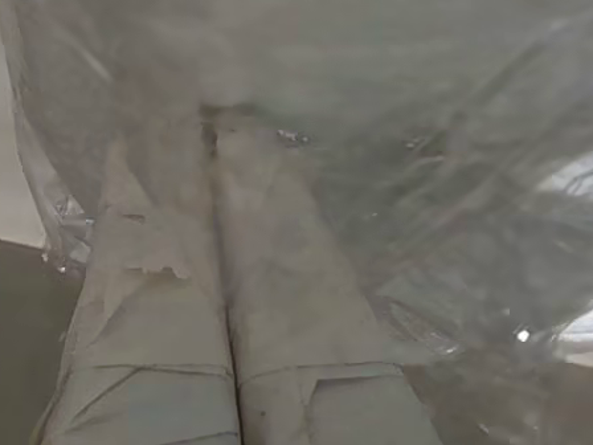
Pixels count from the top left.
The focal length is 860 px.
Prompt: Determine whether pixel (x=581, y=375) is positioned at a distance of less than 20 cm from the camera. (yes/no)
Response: no

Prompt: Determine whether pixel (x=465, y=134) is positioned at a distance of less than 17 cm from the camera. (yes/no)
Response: no

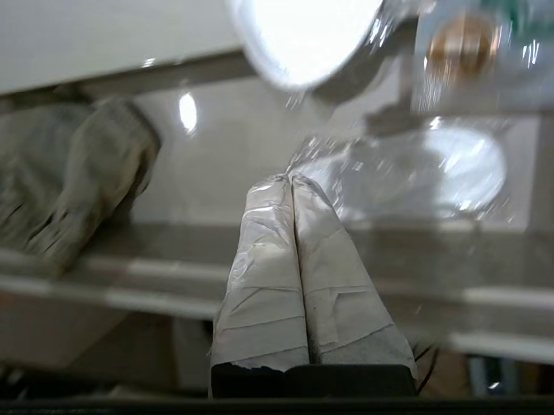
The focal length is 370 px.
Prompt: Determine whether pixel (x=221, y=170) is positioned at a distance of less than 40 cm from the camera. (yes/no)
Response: no

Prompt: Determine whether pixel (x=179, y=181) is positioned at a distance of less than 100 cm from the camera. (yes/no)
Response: yes

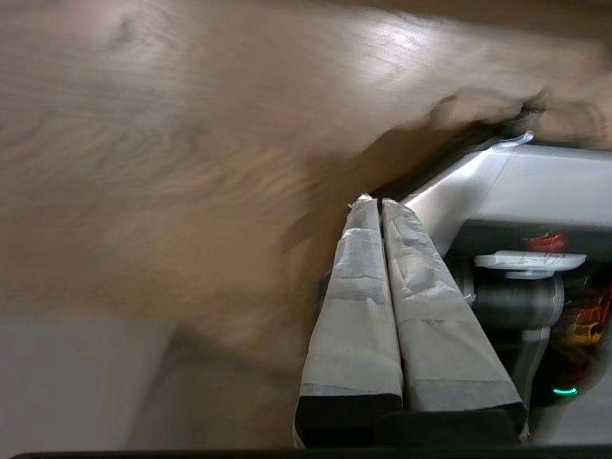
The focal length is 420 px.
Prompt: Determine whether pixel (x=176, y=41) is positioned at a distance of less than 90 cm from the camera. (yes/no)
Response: yes

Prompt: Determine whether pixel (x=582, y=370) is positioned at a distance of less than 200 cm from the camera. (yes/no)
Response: yes

